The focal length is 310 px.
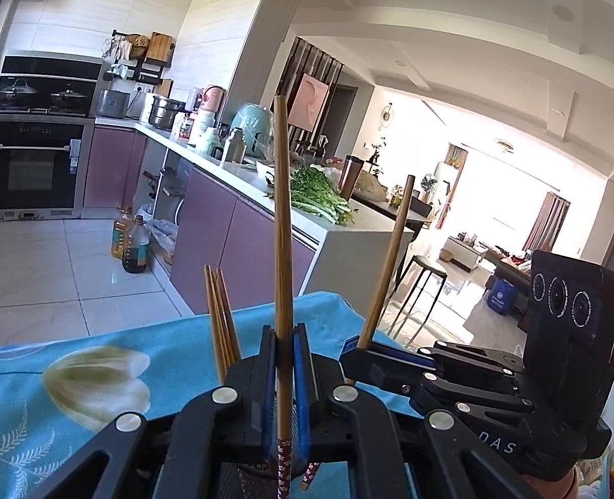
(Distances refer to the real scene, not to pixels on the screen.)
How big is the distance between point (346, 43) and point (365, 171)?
205.4 cm

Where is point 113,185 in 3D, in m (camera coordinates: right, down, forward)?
(-1.494, -0.513, 2.061)

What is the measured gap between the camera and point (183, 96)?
2.113m

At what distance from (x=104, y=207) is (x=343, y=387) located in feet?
8.481

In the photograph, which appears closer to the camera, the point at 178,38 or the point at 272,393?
the point at 272,393

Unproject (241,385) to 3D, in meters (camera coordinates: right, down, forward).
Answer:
(-0.019, 0.041, 0.086)

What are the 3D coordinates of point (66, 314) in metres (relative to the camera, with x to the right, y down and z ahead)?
(-1.153, 0.313, 1.155)

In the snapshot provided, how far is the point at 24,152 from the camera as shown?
1.396 m

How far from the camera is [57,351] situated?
25.7 centimetres

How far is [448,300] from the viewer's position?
359.1cm

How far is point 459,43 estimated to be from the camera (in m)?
1.845

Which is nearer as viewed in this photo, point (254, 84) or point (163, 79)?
point (254, 84)

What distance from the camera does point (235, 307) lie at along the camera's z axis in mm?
1159

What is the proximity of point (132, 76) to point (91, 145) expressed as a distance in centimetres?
84.0

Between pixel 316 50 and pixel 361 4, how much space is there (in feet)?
4.736

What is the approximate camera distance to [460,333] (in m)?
2.839

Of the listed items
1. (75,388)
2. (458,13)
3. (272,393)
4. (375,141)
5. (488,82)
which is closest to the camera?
(272,393)

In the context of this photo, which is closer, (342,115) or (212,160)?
(212,160)

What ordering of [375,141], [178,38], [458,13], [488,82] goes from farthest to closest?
[375,141] → [488,82] → [178,38] → [458,13]

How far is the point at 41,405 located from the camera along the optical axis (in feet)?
0.647

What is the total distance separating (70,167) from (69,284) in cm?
97.7

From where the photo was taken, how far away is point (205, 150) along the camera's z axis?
1.439 metres

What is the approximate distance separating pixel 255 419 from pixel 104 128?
7.942 ft
